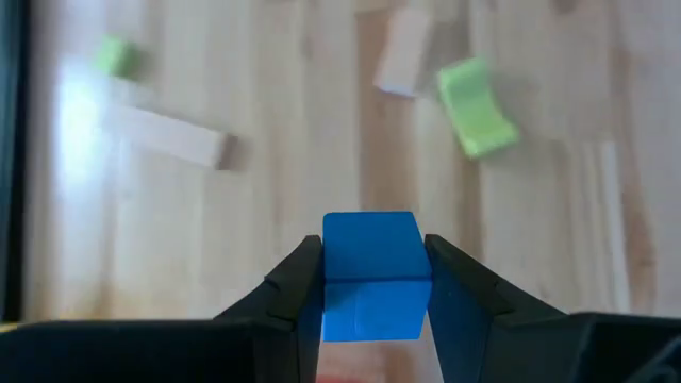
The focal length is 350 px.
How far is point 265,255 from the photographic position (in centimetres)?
28.0

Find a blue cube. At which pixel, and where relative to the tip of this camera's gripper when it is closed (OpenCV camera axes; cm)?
(374, 275), offset (-0.2, 0.2, -2.0)

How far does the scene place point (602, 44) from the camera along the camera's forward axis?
0.24 metres

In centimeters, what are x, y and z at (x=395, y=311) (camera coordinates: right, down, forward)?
(1.4, 3.2, 9.5)

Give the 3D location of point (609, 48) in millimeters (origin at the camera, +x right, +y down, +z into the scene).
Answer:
(186, -103, 238)

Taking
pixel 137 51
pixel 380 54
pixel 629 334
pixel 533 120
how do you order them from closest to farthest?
1. pixel 629 334
2. pixel 533 120
3. pixel 380 54
4. pixel 137 51

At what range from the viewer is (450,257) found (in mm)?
89

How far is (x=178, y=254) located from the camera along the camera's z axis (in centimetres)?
29.5

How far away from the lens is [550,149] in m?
0.24

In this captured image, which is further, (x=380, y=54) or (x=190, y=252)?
(x=190, y=252)

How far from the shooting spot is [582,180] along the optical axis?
239 millimetres

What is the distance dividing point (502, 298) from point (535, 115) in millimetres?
222

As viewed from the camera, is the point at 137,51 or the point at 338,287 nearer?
the point at 338,287

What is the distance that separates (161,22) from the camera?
31.3 cm

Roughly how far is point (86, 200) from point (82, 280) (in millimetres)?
73

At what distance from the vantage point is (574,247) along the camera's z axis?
23.8 cm

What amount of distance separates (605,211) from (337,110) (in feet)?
0.67

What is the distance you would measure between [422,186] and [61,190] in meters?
0.33
